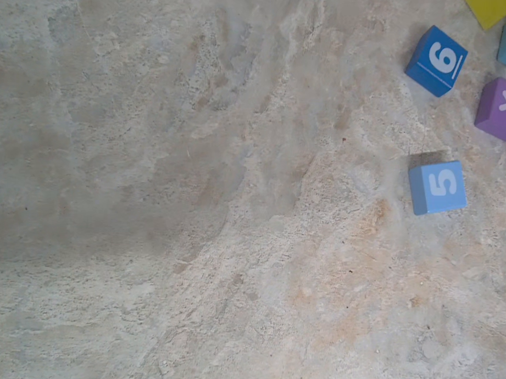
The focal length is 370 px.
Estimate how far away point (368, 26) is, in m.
0.243
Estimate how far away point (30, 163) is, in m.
0.193
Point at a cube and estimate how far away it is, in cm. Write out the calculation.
Pixel: (435, 182)
Edges: (411, 191), (464, 184)
Size in the image = √((464 − 411)² + (191 − 184)²) = 53 px
Real size ≈ 3.4 cm
Distance = focal length × real size / size in the image = 370 × 3.4 / 53 = 23.7 cm
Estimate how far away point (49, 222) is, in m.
0.195
